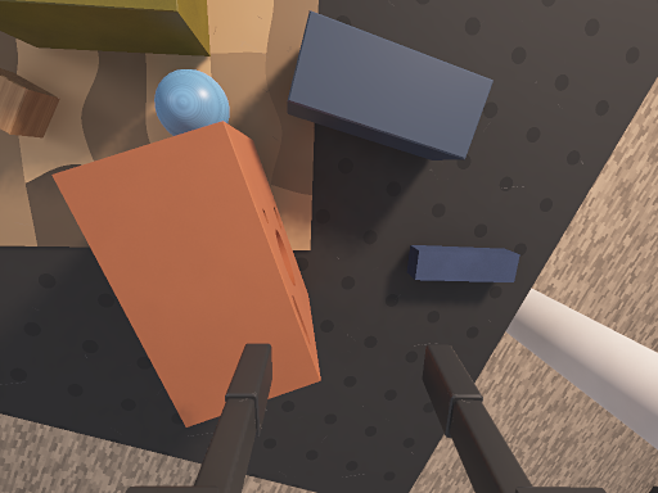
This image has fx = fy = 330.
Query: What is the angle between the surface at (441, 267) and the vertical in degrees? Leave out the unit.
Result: 90
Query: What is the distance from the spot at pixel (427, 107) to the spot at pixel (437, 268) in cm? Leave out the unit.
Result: 12.0
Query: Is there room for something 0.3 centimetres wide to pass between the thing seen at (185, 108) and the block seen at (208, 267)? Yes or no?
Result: Yes
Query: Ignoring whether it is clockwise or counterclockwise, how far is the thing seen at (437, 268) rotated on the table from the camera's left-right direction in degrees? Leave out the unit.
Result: 4
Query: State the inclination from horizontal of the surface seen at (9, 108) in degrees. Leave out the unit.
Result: 1
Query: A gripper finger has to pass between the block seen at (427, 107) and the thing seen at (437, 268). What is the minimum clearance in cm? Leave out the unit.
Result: 6.7
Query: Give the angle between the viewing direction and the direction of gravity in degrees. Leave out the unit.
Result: 16
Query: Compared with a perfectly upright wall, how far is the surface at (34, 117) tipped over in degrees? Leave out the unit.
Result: 0
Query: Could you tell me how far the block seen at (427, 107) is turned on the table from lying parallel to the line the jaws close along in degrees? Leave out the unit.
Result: 15
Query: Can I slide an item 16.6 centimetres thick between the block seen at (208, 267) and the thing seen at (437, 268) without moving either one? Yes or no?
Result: No
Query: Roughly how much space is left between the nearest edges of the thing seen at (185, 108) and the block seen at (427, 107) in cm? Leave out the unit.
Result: 3.6
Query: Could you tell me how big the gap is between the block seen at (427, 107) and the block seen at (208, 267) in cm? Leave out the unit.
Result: 3.0
